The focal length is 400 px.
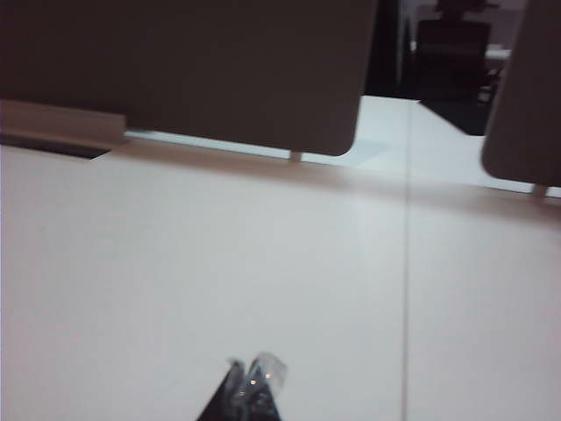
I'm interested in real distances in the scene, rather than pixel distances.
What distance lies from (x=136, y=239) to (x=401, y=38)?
2508mm

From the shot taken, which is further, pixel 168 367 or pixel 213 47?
pixel 213 47

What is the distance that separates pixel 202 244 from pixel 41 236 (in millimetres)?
181

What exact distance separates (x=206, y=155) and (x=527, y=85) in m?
0.52

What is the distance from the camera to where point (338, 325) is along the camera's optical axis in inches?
13.74

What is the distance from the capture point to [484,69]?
2.61 metres

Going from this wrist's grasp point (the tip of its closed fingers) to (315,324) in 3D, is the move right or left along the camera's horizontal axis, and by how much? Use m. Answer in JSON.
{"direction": "right", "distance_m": 0.035}

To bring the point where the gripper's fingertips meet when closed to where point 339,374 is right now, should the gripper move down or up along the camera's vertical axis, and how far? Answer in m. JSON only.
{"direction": "down", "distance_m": 0.088}

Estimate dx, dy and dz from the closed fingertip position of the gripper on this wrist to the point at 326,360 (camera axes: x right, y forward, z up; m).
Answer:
(0.041, 0.218, -0.081)

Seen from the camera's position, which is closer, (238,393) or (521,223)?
(238,393)

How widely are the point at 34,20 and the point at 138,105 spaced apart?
234 millimetres

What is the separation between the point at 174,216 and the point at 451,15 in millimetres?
2665

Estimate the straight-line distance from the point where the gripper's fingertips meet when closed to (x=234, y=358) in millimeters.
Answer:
230

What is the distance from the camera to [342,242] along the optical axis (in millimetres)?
477

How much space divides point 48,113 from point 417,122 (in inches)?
33.52

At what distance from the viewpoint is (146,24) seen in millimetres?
671

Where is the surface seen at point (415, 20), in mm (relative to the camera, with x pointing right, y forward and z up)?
(855, 2645, 1244)

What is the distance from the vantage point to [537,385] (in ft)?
0.99

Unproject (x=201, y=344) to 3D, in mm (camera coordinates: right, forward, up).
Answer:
(-68, 321, -108)

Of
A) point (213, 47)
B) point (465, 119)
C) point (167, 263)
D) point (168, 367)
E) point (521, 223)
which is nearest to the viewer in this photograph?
point (168, 367)

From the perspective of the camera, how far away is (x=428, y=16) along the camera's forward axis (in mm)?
2621

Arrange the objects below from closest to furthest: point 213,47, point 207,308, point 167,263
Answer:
1. point 207,308
2. point 167,263
3. point 213,47

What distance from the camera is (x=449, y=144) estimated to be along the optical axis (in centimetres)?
87.9

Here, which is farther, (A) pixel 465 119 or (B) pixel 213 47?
(A) pixel 465 119

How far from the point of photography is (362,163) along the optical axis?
73.3 cm

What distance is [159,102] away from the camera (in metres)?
0.73

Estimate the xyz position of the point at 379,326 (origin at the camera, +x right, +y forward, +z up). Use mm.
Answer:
(83, 351, -103)
